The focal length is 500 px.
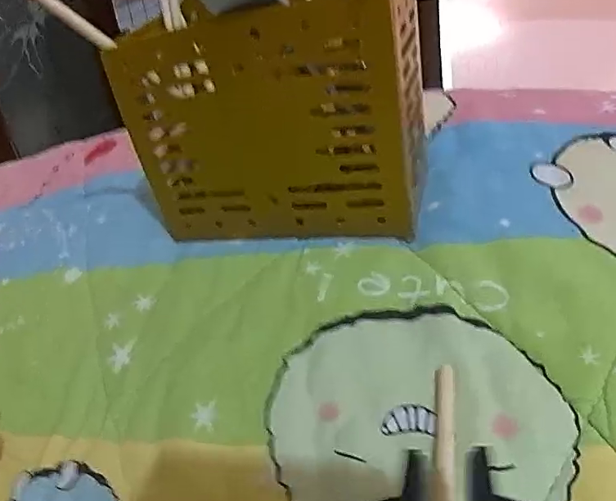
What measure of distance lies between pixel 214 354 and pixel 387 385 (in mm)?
80

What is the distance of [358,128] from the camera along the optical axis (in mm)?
230

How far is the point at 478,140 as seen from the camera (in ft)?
1.013

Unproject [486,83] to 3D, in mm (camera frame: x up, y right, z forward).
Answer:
(421, 411, 1138)

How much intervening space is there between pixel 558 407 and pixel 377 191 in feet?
0.445

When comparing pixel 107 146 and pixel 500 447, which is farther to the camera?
pixel 107 146

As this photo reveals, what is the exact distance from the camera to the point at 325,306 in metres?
0.225

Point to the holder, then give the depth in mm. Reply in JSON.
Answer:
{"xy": [278, 121], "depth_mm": 238}

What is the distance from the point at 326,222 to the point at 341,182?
0.086ft

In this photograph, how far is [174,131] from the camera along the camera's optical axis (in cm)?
25.8

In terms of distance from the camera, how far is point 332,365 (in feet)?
0.644

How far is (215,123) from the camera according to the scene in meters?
0.247

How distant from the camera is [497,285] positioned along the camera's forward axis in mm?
211

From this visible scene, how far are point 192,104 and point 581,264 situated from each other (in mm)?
203

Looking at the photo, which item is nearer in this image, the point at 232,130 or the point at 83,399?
the point at 83,399

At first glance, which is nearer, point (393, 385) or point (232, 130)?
point (393, 385)

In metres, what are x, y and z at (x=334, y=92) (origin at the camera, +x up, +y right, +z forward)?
(0.071, 0.009, 0.221)

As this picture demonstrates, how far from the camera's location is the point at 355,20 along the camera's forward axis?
19.7 centimetres
